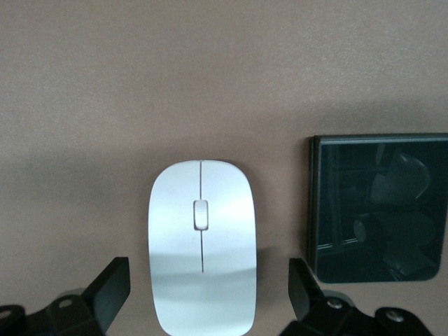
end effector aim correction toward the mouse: 1 mm to the left, 27 mm up
